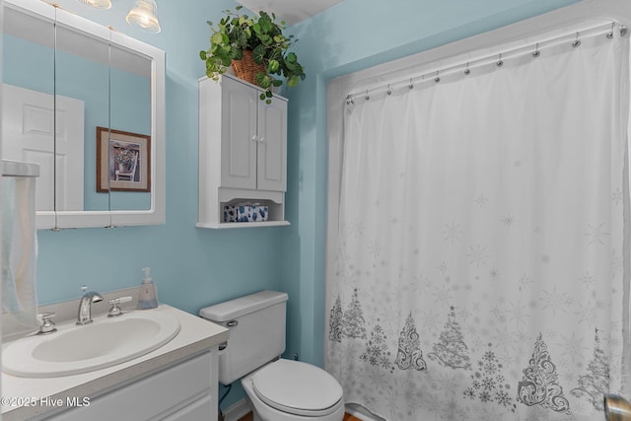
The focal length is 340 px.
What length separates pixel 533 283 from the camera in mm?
1435

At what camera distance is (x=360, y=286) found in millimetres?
1965

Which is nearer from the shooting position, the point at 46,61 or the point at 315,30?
the point at 46,61

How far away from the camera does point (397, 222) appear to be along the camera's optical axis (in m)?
1.82

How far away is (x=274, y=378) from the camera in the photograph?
165cm

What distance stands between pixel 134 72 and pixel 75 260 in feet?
2.66

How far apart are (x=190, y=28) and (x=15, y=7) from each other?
0.72 metres

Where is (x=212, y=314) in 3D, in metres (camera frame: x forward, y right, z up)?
(1.67, -0.51, -0.51)

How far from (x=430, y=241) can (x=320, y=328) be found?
0.89 m

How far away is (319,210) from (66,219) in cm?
126

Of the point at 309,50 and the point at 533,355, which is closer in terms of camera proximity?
the point at 533,355

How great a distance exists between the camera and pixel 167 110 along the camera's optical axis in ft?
5.29

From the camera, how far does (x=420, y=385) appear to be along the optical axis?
1745mm

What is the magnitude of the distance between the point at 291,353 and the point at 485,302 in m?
1.22

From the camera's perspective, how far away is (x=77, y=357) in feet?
4.03

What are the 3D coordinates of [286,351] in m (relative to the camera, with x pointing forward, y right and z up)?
(2.20, -0.19, -0.91)

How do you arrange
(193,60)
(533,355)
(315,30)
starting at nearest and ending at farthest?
1. (533,355)
2. (193,60)
3. (315,30)

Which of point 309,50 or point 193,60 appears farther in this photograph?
point 309,50

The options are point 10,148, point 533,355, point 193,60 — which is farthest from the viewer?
point 193,60

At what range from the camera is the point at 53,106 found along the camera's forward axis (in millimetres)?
1231

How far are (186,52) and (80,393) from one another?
149 centimetres

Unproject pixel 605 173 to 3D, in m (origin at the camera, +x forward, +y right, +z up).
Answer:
(1.29, 1.11, 0.14)

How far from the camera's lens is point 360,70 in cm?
198
